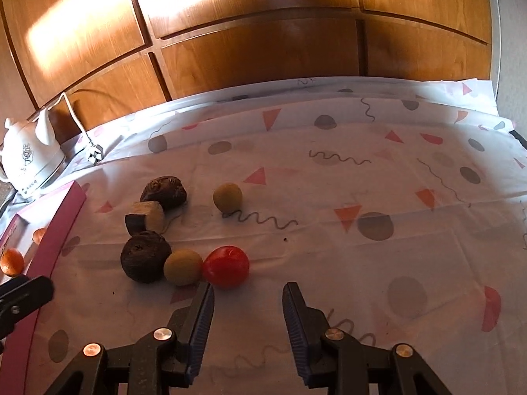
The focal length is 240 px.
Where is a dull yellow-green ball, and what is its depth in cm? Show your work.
Position in the image: (183, 267)
Opposite edges: (183, 248), (183, 286)
Span in pixels = 286 - 248 = 38 px
Actual span ≈ 2.7 cm
Depth = focal length * actual span / span in pixels = 240 * 2.7 / 38 = 17.1 cm
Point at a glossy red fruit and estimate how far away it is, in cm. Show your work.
Position in the image: (226, 266)
Opposite edges: (202, 267), (249, 267)
Span in pixels = 249 - 202 = 47 px
Actual span ≈ 3.1 cm
Depth = focal length * actual span / span in pixels = 240 * 3.1 / 47 = 15.8 cm
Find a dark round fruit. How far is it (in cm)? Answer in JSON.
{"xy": [146, 251], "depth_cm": 17.0}
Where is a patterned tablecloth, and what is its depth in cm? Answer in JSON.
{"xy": [390, 194], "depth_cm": 18.9}
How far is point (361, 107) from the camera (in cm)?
27.0
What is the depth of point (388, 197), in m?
0.187
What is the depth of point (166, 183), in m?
0.227
